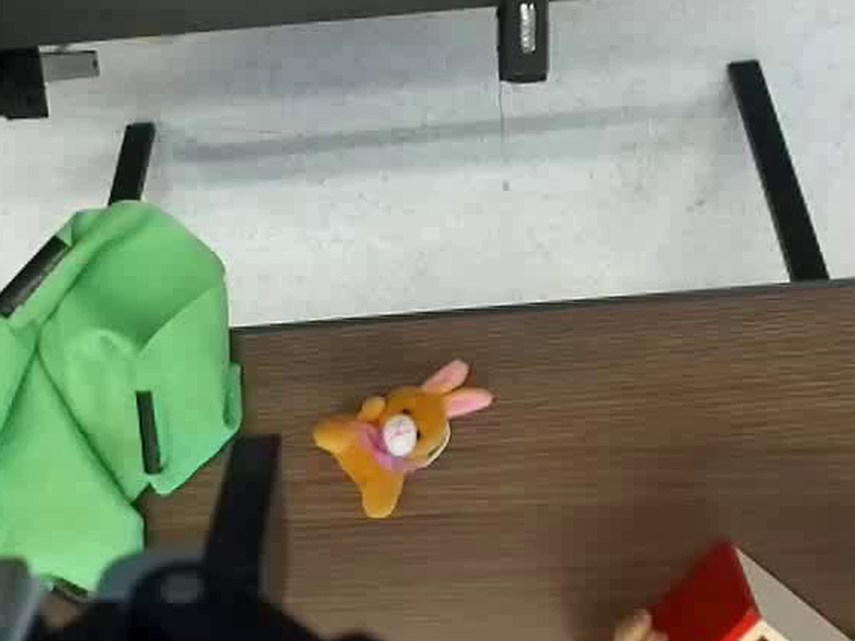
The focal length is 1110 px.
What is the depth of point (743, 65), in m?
1.14
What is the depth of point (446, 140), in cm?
122.8
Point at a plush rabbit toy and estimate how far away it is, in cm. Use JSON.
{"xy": [385, 441], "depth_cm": 53.8}
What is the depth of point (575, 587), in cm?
60.8
